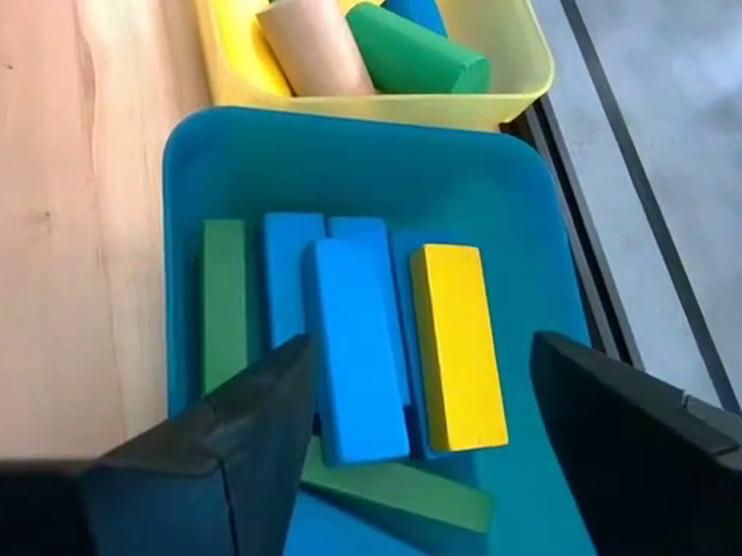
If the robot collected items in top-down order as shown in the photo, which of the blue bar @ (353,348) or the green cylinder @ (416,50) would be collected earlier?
the green cylinder

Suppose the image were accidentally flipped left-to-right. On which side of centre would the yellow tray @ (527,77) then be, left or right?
left

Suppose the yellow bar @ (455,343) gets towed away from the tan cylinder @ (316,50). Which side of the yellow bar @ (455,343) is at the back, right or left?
left

